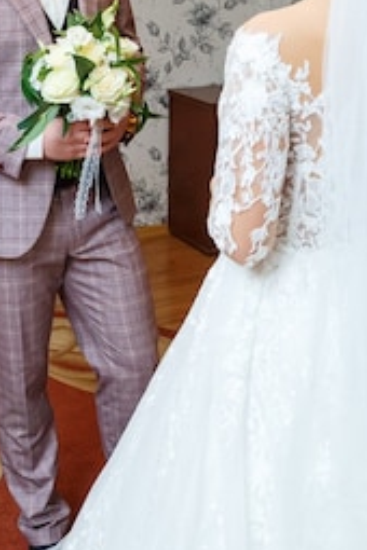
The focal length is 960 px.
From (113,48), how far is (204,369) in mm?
660

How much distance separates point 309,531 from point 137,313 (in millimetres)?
812

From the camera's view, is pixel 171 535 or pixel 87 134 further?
pixel 87 134

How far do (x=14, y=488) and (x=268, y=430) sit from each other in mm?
971

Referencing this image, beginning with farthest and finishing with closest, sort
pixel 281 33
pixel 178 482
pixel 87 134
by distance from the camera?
1. pixel 87 134
2. pixel 178 482
3. pixel 281 33

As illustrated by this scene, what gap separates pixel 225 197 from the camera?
1424 millimetres

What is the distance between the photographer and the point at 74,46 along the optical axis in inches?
69.7

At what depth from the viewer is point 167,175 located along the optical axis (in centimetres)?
499

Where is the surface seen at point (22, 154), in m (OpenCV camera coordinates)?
(-0.32, -0.24, 1.91)

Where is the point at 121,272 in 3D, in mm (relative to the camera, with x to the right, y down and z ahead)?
(-135, -6, 2113)

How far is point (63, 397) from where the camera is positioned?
127 inches

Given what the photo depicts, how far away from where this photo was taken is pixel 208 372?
61.9 inches

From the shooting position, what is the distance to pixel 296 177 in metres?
1.43

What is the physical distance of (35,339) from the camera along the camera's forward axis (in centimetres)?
211

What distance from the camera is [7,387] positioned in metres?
2.12

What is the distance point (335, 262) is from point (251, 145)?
0.75 ft

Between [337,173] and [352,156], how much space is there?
35mm

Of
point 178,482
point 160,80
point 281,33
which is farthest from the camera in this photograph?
point 160,80

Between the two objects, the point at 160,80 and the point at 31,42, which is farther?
the point at 160,80

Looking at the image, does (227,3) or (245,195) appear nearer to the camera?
(245,195)

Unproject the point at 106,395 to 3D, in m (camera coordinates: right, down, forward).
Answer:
(-0.18, 0.27, 2.22)

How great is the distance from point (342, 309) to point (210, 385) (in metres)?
0.26

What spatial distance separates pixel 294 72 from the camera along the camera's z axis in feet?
4.38
